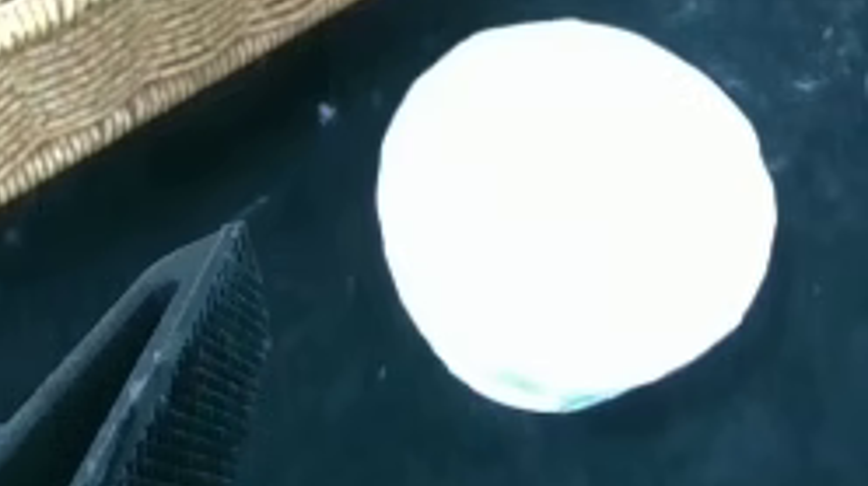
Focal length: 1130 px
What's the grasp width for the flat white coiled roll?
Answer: Looks like 4.1 inches.
